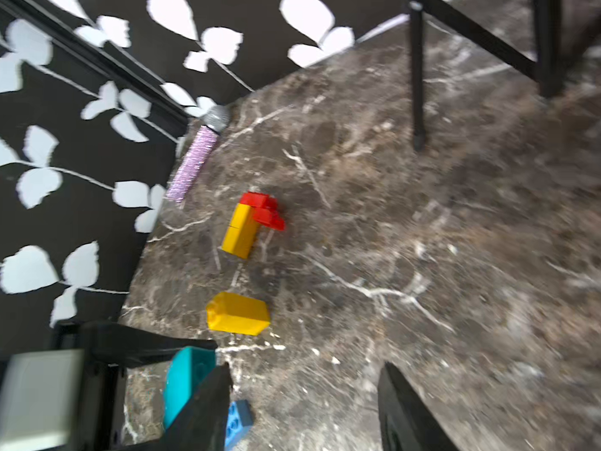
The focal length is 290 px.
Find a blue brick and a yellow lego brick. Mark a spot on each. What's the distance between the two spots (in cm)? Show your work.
Blue brick: pixel (238, 425), depth ≈ 34.6 cm
Yellow lego brick: pixel (238, 315), depth ≈ 35.6 cm
Difference across the image ≈ 12.0 cm
Depth difference = 35.6 − 34.6 = 1.0 cm
Straight-line distance = √(difference across the image² + depth difference²) = √(12.0² + 1.0²) = 12.0 cm
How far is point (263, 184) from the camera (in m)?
0.51
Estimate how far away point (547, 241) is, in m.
0.23
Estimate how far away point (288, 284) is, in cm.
39.7
